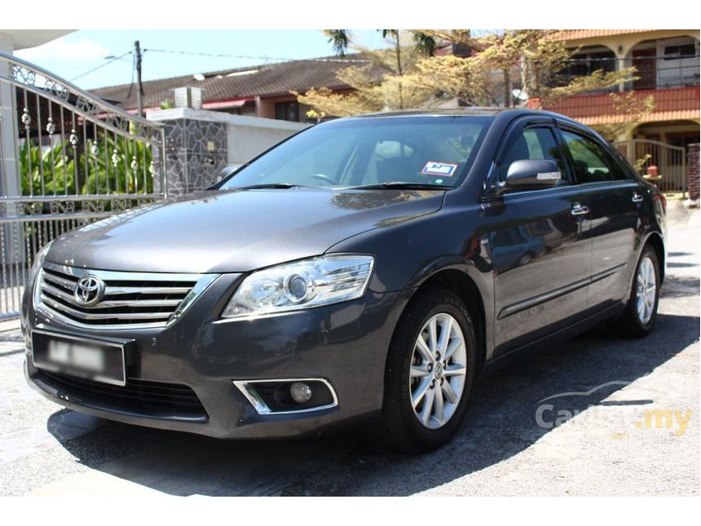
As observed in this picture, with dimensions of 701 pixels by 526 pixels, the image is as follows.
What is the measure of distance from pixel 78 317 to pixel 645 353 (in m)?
3.91

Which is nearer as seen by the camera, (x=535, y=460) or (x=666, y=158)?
(x=535, y=460)

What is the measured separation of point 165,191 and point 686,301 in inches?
215

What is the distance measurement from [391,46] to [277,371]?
14002 mm

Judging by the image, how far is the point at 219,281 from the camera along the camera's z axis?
113 inches

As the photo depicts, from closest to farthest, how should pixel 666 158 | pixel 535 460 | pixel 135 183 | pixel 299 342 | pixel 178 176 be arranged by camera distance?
pixel 299 342 → pixel 535 460 → pixel 135 183 → pixel 178 176 → pixel 666 158

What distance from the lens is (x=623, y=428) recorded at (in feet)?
12.4

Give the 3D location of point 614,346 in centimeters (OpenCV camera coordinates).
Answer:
(193, 61, 553)

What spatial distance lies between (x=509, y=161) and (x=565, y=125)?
3.72ft

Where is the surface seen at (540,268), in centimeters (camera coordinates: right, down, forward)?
(102, 3, 408)

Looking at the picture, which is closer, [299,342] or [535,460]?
[299,342]

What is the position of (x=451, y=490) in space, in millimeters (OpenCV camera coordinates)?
(404, 912, 3033)

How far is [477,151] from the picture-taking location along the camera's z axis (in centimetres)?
399

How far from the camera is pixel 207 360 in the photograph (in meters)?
2.83

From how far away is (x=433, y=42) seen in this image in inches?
543

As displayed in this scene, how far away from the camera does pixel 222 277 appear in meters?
2.87

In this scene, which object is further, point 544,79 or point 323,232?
point 544,79

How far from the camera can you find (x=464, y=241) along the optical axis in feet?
11.5

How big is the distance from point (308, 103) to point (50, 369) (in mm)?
13921

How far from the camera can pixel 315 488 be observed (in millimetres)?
3092

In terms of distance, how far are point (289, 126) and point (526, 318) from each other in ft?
28.1

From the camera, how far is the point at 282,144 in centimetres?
482

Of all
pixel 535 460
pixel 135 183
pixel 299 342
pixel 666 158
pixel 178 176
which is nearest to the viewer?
pixel 299 342
